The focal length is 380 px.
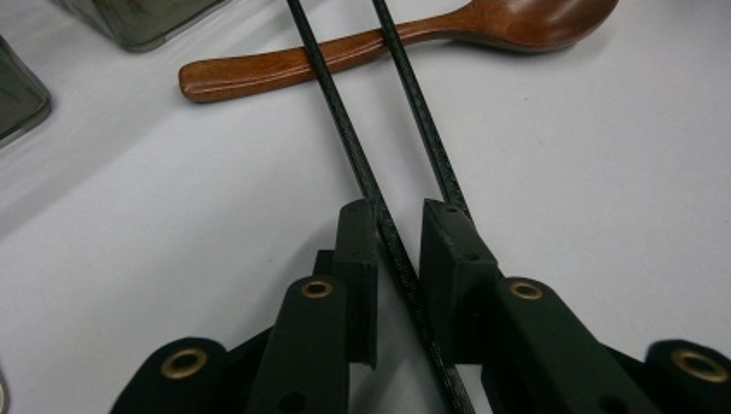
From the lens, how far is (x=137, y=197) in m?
0.119

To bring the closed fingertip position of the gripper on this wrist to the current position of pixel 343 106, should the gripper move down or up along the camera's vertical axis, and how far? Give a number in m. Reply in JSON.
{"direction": "up", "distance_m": 0.044}

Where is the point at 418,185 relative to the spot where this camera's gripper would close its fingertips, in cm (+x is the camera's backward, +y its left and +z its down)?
(-1.5, -0.8, -1.5)

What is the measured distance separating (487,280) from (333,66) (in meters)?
0.107

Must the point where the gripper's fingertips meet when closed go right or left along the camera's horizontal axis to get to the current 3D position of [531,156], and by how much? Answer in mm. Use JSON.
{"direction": "right", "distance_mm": 52}

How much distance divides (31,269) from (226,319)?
0.192 feet

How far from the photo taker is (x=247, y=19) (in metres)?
0.163

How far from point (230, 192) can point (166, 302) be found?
0.038 meters

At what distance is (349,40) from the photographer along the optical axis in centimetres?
14.7

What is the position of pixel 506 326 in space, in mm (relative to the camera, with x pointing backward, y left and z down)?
(-63, -24, 20)

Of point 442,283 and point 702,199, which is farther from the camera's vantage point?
point 702,199

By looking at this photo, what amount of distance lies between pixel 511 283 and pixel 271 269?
0.069 metres

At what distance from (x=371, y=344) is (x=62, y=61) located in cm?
16.1

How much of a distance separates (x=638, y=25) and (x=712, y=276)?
12.8 cm

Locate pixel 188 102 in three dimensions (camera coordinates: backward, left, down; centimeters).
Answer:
(-13.9, 6.6, -3.9)

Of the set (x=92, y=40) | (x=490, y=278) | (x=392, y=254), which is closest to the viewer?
(x=490, y=278)

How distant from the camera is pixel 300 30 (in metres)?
0.148

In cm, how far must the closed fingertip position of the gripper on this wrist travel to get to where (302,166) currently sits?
4.1

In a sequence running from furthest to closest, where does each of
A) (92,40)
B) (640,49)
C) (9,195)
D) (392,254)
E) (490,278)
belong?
(640,49) → (92,40) → (9,195) → (392,254) → (490,278)

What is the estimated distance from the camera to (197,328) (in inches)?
4.02

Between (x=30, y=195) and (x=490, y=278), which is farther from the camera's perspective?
(x=30, y=195)

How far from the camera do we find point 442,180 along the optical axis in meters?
0.114

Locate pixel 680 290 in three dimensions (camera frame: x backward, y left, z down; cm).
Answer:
(-11.7, -9.9, 2.6)

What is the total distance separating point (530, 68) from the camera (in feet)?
0.526

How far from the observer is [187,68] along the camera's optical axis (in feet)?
0.440

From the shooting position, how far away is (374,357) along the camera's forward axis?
7.9cm

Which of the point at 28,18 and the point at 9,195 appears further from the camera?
the point at 28,18
